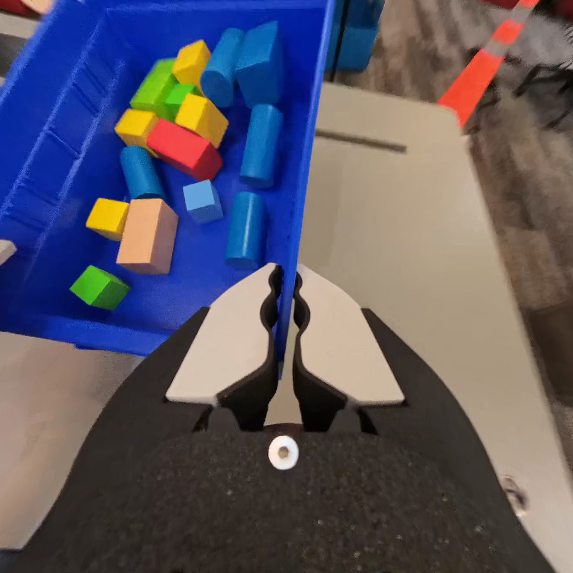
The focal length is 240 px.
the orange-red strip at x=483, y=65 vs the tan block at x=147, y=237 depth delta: 1076 millimeters
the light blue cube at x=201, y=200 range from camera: 206 millimeters
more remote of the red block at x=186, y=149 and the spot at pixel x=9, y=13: the spot at pixel x=9, y=13
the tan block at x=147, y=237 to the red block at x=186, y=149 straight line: 87 millimeters
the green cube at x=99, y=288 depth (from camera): 190 millimeters
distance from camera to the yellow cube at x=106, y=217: 206 millimeters
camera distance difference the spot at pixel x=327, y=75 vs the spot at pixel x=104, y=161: 1463 millimeters
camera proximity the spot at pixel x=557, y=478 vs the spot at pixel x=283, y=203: the spot at pixel x=283, y=203
